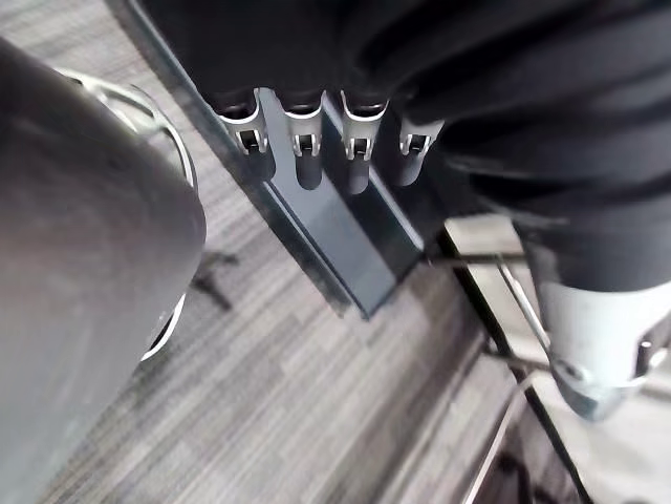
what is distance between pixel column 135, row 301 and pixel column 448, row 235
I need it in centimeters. It's about 80.2 centimeters.
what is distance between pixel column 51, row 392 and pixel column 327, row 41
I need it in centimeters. It's about 11.6 centimeters.
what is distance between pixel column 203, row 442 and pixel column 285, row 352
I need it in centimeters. It's about 20.6 centimeters.
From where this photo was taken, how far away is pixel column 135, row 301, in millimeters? Close to 117 millimeters.
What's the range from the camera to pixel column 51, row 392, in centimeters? Maybe 9.0 centimeters.
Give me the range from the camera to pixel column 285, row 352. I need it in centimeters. I'd estimate 65.3 centimeters.
